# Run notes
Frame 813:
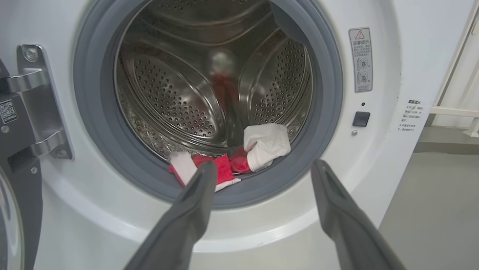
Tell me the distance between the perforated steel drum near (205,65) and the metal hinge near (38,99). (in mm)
420
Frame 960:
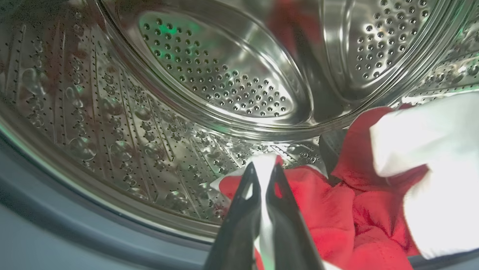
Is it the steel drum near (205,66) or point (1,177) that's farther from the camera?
steel drum near (205,66)
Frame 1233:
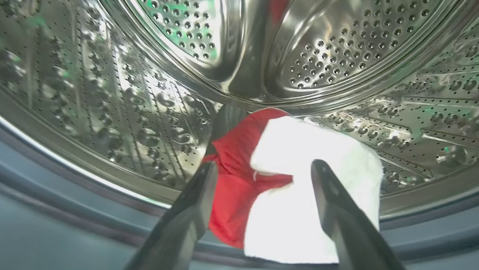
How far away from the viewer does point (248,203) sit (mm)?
134
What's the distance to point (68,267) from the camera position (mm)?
123
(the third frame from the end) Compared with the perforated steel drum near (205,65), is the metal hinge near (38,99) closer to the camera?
Yes
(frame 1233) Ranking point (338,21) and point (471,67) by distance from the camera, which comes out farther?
point (338,21)
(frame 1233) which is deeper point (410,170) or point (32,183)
point (410,170)
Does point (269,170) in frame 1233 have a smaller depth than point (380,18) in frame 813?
Yes
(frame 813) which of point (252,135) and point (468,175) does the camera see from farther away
point (468,175)
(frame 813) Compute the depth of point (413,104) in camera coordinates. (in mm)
309
